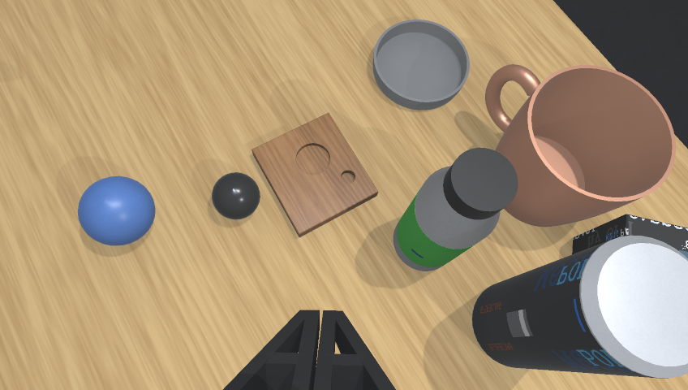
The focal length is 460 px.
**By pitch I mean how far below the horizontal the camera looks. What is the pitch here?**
approx. 71 deg

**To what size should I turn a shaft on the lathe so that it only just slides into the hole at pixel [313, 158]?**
approx. 2.4 cm

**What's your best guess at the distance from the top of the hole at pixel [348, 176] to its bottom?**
approx. 0.5 cm

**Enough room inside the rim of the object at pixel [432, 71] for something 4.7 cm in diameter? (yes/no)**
yes

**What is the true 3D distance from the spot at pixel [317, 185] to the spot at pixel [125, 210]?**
approx. 11.8 cm

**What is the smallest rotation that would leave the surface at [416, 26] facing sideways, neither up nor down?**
approx. 4 deg

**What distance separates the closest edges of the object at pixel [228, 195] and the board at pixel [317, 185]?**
approx. 0.9 cm

